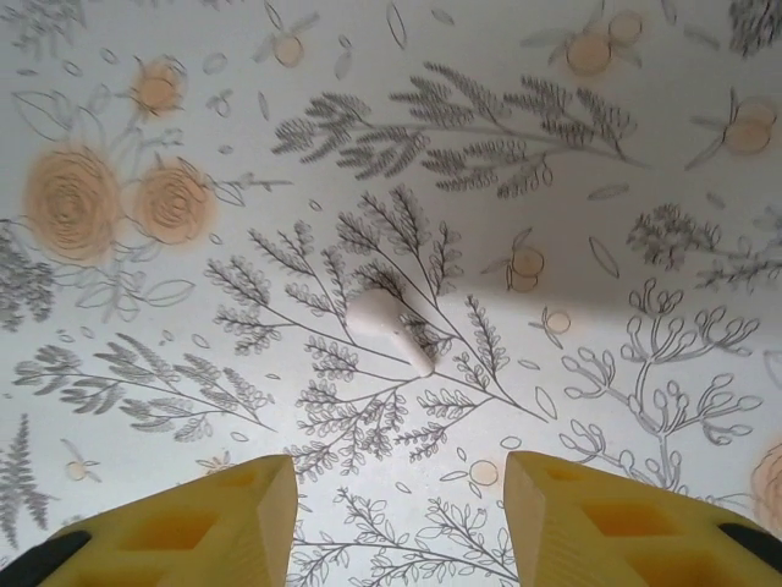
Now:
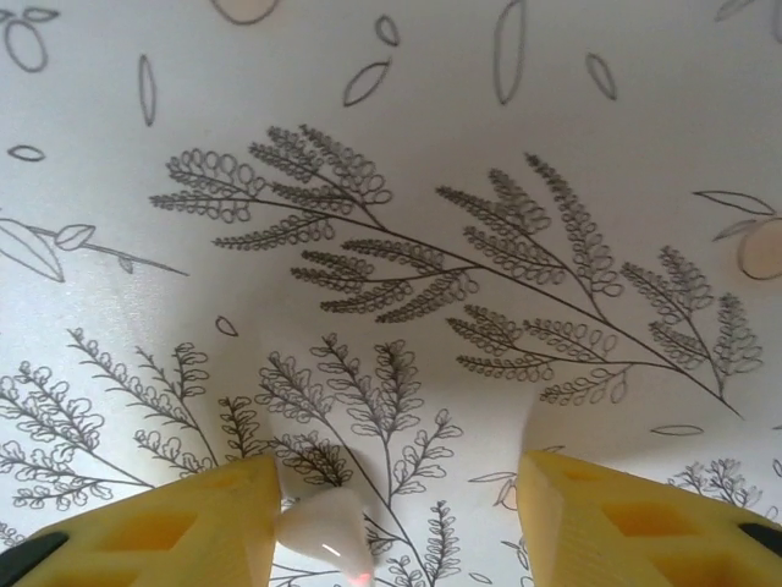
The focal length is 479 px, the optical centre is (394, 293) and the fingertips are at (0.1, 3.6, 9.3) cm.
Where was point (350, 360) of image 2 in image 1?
[379, 205]
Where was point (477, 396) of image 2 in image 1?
[458, 206]
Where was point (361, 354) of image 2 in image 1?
[383, 199]
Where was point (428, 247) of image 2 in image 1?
[396, 128]
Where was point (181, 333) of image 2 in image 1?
[295, 216]
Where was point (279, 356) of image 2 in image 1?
[343, 214]
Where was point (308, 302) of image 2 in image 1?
[349, 178]
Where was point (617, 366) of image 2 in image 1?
[535, 158]
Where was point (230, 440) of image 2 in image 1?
[332, 278]
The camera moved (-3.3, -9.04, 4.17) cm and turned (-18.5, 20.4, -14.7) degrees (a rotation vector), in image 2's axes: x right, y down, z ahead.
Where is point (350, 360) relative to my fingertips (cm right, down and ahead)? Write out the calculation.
In image 1: (379, 205)
Lens distortion: small
With the camera's turn undone = (379, 205) rotated by (18.5, -20.4, 14.7) degrees = (237, -12)
Parallax in y = -12 − 360 = -372 px
Pixels from centre = -12 − 293 = -305 px
Depth = (focal length × move down − pixels from centre × move ahead) / parallax = (479 × (-9.04) − (-305) × 4.17) / (-372) = (-4330.16 − (-1271.85)) / (-372) = -3058.31 / (-372) = 8.2 cm
Right of the camera = (x − centre x) × depth / focal length = (350 − 394) × 8.2 / 479 = -0.8 cm
Down from the camera = (y − centre y) × depth / focal length = (360 − 293) × 8.2 / 479 = 1.1 cm
Offset = (right, down, depth) − fingertips = (-0.8, 1.1, 8.2) − (0.1, 3.6, 9.3) = (-0.9, -2.5, -1.1) cm
Would closing now pinch that exact spot? no
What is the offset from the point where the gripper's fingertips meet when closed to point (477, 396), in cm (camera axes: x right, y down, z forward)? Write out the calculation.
In image 1: (458, 206)
Lens distortion: small
With the camera's turn undone = (458, 206) rotated by (18.5, -20.4, 14.7) degrees = (328, 28)
Parallax in y = 28 − 396 = -368 px
Pixels from centre = 28 − 293 = -265 px
Depth = (focal length × move down − pixels from centre × move ahead) / parallax = (479 × (-9.04) − (-265) × 4.17) / (-368) = (-4330.16 − (-1105.05)) / (-368) = -3225.11 / (-368) = 8.8 cm
Right of the camera = (x − centre x) × depth / focal length = (477 − 394) × 8.8 / 479 = 1.5 cm
Down from the camera = (y − centre y) × depth / focal length = (396 − 293) × 8.8 / 479 = 1.9 cm
Offset = (right, down, depth) − fingertips = (1.5, 1.9, 8.8) − (0.1, 3.6, 9.3) = (1.4, -1.7, -0.5) cm
Would closing now pinch that exact spot? maybe
